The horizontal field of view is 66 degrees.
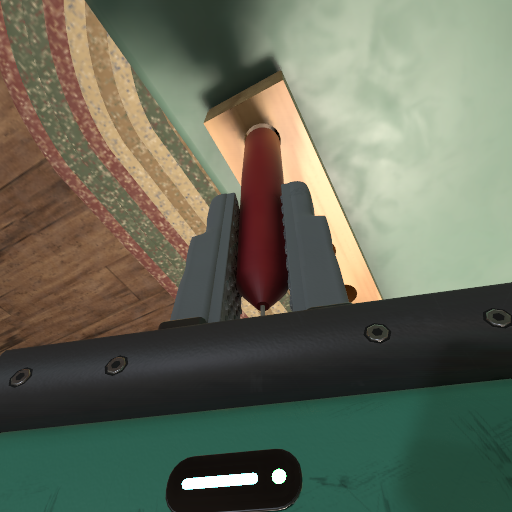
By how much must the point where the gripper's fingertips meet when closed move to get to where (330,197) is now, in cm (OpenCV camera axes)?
(4.5, -1.8, 8.6)

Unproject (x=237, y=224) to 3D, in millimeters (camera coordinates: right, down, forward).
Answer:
(-7, -12, 147)

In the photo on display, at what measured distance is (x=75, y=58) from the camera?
3.121 ft

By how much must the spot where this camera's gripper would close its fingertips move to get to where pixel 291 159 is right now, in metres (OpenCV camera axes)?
(0.019, -0.038, 0.071)

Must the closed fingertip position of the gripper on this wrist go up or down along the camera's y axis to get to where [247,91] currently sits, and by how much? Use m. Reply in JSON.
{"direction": "up", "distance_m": 0.076}

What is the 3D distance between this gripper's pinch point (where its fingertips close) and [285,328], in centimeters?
9.4

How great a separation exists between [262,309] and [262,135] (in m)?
0.121

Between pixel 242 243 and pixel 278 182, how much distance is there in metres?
0.046

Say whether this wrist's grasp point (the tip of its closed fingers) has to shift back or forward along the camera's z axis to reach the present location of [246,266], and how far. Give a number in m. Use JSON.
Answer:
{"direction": "back", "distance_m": 0.042}

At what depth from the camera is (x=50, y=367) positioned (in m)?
0.080

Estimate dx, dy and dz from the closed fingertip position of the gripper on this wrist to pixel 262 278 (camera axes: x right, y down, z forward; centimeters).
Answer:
(-0.1, 2.7, -4.5)

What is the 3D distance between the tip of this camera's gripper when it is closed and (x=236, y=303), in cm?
5.5

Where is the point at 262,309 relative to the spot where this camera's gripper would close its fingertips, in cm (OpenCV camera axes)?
(-0.1, 3.5, -4.9)

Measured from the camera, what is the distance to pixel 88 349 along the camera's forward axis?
82 mm

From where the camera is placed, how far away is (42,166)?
44.31 inches

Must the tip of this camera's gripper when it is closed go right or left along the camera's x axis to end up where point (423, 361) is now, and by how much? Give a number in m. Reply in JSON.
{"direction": "right", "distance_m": 0.025}

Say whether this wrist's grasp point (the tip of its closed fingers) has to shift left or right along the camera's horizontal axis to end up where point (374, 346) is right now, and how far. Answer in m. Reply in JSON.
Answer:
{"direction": "right", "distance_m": 0.018}

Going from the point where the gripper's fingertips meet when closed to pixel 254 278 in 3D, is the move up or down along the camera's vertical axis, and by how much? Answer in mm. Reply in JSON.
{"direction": "down", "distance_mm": 27}

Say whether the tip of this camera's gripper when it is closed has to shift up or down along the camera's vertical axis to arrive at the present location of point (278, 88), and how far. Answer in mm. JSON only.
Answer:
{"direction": "up", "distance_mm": 70}
